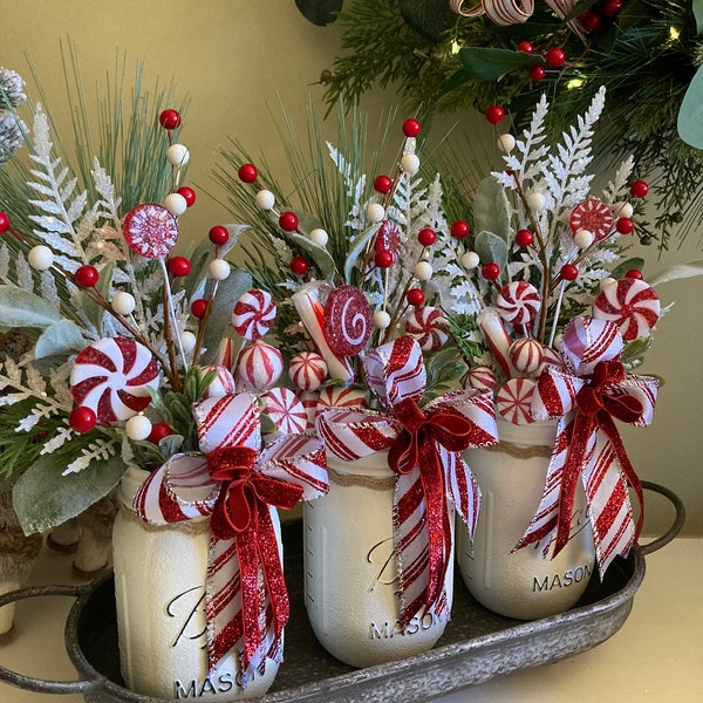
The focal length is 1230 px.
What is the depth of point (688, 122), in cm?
68.2
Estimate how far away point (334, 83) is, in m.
0.827
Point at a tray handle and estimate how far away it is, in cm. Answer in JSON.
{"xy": [676, 519], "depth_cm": 77.9}
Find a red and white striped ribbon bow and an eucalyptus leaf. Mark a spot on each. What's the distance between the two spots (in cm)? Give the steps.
Red and white striped ribbon bow: at (416, 463), depth ≈ 64.0 cm
Eucalyptus leaf: at (61, 491), depth ≈ 60.3 cm
Offset across the image ≈ 17.6 cm
Depth offset = 64.0 − 60.3 = 3.7 cm
Total distance = √(offset across the image² + depth offset²) = √(17.6² + 3.7²) = 18.0 cm
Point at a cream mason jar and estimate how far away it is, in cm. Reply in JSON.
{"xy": [169, 608], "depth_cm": 61.3}
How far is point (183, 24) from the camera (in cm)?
82.7
